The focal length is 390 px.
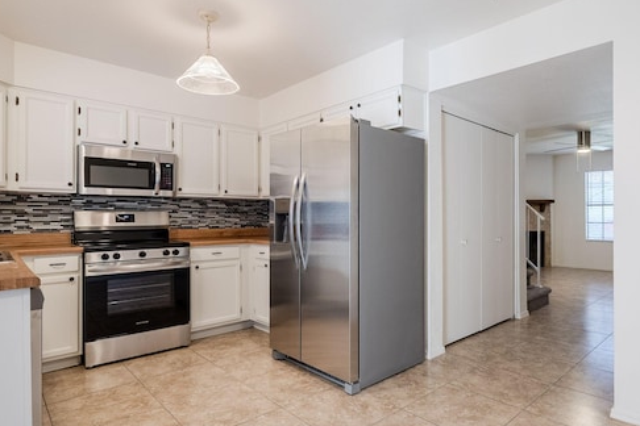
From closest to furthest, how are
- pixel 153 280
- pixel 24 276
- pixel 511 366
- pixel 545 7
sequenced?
1. pixel 24 276
2. pixel 545 7
3. pixel 511 366
4. pixel 153 280

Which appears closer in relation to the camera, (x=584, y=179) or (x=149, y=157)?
(x=149, y=157)

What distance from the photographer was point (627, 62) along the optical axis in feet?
6.89

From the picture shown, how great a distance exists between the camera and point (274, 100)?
4.36m

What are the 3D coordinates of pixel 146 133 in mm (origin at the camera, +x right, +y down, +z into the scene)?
(-1590, -741, 3798)

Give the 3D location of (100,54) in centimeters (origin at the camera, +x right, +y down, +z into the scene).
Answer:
(-180, -132, 343)

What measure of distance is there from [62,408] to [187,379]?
728 millimetres

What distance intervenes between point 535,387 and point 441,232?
131 cm

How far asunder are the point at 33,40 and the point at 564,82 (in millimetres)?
4047

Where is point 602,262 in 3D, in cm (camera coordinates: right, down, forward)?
(575, 100, 754)

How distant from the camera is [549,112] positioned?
3.70m

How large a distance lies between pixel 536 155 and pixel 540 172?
1.29ft

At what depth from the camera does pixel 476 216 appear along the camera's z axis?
3.66 metres

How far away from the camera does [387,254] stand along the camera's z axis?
110 inches

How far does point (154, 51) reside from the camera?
11.0 feet

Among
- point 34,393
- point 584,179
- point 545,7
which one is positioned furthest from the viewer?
point 584,179

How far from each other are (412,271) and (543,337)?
1.70 metres

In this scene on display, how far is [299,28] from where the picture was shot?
2.85 metres

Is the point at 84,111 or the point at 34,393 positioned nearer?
the point at 34,393

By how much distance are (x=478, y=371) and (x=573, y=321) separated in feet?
6.59

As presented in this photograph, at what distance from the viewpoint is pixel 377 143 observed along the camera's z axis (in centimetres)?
272

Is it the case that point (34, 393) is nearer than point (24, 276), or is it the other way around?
point (24, 276)

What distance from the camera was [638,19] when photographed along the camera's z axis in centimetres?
207
